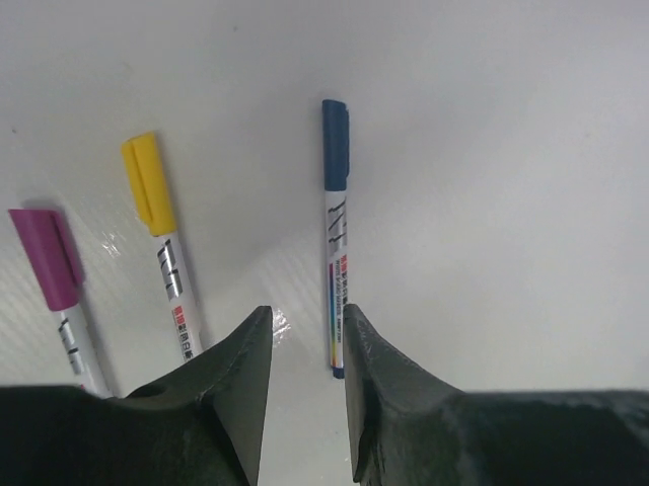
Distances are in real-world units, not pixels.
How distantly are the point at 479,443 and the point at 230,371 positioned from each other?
63 millimetres

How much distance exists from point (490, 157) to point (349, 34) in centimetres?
10.6

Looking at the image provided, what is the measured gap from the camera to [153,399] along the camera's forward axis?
66 millimetres

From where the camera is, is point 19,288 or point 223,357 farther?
point 19,288

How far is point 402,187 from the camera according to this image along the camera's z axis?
0.21 metres

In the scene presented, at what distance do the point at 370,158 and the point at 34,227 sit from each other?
147 millimetres

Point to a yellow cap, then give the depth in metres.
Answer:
[148,182], 0.158 metres

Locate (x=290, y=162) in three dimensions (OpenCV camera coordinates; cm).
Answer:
(-1.8, -4.0, 18.7)

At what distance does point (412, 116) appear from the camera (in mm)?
205

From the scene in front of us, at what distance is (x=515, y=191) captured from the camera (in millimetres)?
240

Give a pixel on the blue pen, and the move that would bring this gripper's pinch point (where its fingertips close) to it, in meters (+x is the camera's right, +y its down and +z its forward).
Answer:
(337, 233), offset (0.012, -0.032, 0.053)

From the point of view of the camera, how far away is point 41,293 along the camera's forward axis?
0.520 feet

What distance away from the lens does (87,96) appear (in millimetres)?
153

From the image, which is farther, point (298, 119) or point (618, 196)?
point (618, 196)

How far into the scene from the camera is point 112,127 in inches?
6.21

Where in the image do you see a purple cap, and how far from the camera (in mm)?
[47, 256], 149 mm

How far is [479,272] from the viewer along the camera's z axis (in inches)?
9.46

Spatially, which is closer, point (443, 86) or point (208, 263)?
point (208, 263)

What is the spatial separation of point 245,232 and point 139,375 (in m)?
0.08

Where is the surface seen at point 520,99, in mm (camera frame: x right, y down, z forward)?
(112, -86, 229)
